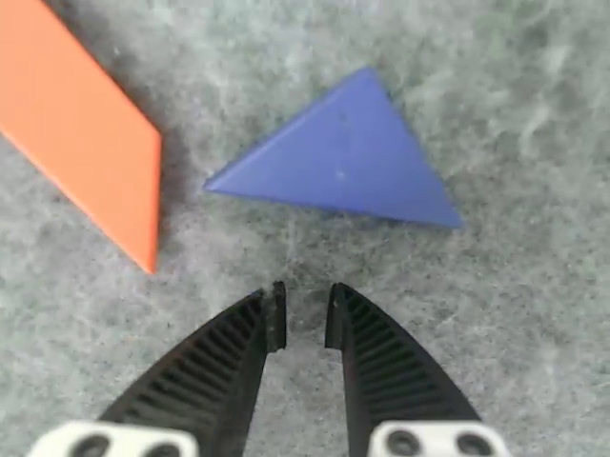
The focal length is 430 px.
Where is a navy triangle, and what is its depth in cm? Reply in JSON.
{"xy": [348, 158], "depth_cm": 10.1}
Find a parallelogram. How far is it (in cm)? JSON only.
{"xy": [87, 143], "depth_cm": 9.8}
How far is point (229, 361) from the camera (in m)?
0.093
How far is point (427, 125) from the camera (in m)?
0.113
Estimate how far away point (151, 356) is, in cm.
12.5
